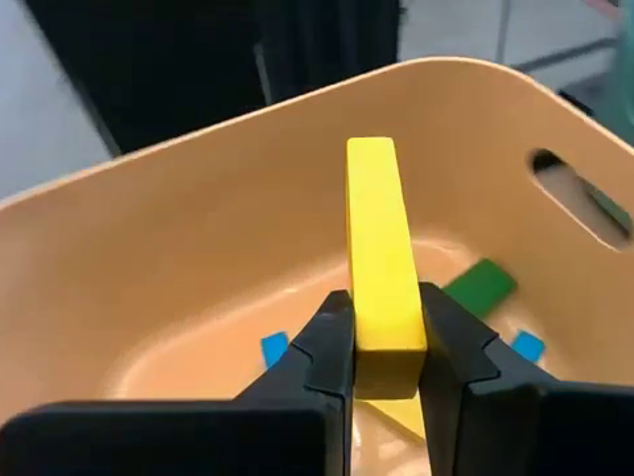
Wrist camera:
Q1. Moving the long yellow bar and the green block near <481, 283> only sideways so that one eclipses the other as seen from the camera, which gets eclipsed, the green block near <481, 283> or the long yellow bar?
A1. the green block

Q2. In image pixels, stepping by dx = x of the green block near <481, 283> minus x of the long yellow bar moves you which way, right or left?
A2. right

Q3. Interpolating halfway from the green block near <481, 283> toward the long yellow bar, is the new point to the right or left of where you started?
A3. left

